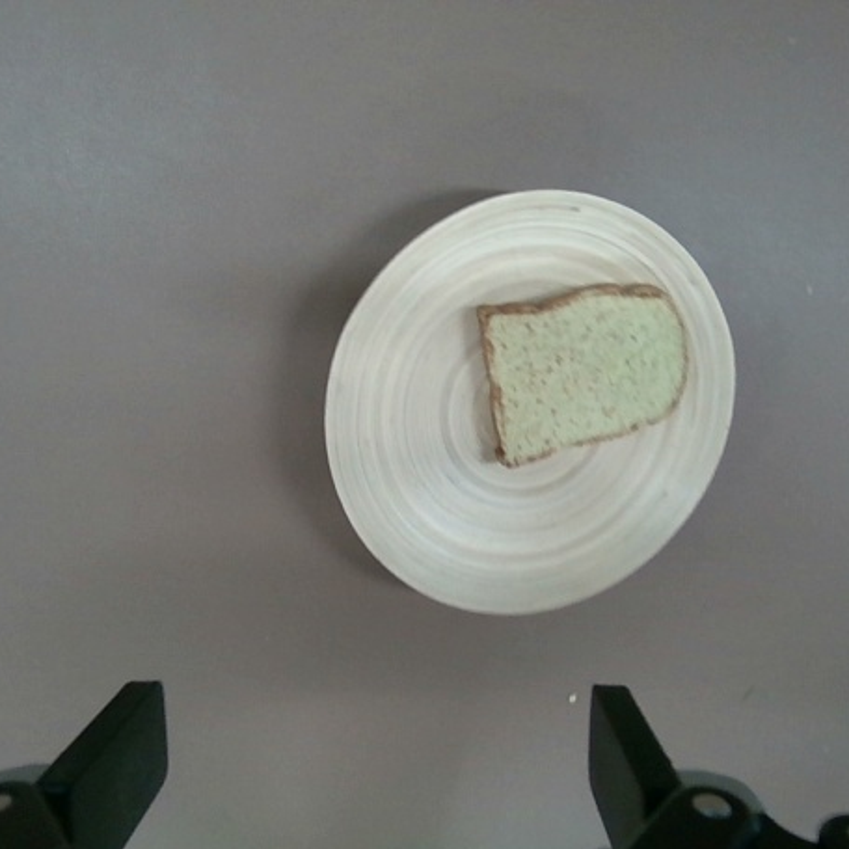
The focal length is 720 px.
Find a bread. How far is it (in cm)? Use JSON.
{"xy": [589, 362], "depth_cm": 50.7}
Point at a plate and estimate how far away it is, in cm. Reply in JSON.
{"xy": [488, 539], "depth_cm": 54.7}
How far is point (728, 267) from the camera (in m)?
0.553
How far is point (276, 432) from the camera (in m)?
0.508
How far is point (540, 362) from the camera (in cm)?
50.2
